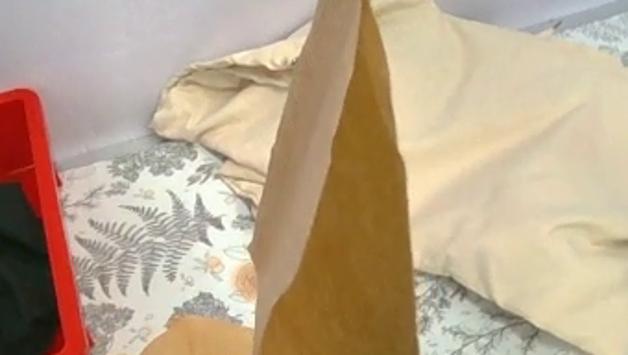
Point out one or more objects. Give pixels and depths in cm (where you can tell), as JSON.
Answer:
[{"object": "coffee filter", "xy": [333, 257]}, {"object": "cream cloth", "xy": [527, 183], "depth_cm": 59.4}]

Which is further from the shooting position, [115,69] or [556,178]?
[115,69]

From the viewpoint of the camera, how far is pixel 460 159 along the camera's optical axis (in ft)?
2.12

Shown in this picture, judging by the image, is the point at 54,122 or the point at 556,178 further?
the point at 54,122

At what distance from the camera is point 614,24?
0.80 m

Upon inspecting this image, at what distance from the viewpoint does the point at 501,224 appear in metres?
0.57

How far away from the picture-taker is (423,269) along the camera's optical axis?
605 millimetres

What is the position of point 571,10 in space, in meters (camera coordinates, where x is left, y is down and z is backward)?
(-0.255, -0.163, -0.838)

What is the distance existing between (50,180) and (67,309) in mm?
127

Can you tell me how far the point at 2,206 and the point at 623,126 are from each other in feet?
1.61

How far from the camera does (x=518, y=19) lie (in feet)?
2.70

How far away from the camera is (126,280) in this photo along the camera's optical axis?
62.7cm

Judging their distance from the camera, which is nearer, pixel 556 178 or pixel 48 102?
pixel 556 178

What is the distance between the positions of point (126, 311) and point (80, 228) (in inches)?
4.05

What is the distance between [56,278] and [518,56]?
42.1 centimetres

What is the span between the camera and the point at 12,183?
0.65 meters

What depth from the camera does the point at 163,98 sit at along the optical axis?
0.73m

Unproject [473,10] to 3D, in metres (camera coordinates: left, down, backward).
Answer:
(-0.150, -0.156, -0.794)
